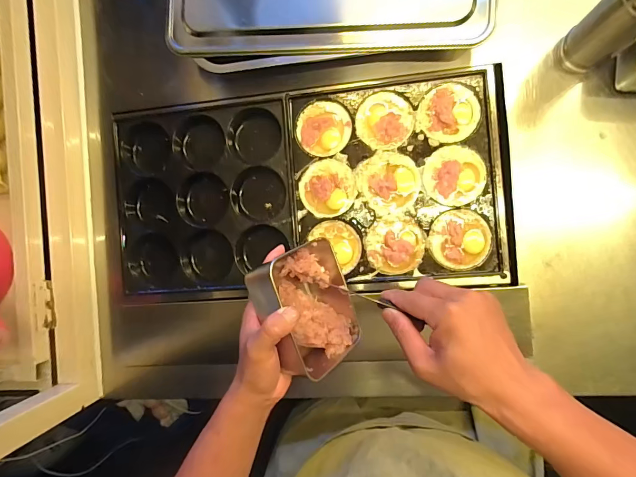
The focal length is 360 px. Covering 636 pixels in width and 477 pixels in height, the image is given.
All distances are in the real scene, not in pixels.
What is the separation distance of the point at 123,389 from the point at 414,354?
1.723ft

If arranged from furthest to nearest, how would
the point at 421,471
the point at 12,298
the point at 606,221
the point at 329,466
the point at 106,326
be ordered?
the point at 106,326
the point at 12,298
the point at 606,221
the point at 329,466
the point at 421,471

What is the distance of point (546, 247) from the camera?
1.604 ft

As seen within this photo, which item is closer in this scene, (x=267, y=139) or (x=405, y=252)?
(x=405, y=252)

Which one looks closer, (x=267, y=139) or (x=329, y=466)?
(x=329, y=466)

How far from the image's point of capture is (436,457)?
0.326 m

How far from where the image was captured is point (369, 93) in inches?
19.75

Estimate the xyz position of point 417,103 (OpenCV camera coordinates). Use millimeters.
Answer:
(137, -187, 495)

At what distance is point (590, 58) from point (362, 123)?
30.2cm

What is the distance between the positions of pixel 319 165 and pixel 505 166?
0.257 metres

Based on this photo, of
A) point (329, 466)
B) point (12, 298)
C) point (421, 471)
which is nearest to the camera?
point (421, 471)

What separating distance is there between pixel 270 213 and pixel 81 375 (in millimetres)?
389

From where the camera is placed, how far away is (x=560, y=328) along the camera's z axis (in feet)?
1.603

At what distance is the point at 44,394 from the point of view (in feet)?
1.718

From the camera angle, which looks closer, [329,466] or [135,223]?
[329,466]

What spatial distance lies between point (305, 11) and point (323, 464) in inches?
22.21

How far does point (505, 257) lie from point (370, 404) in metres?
0.307

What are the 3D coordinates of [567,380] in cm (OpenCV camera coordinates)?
(34.0, 19.4, 48.8)

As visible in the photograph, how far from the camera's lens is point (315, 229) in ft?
1.690

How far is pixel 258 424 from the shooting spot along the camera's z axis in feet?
1.231

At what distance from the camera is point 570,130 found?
0.514 meters

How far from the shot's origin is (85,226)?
0.570 meters

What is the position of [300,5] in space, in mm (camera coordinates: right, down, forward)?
(-24, -318, 485)
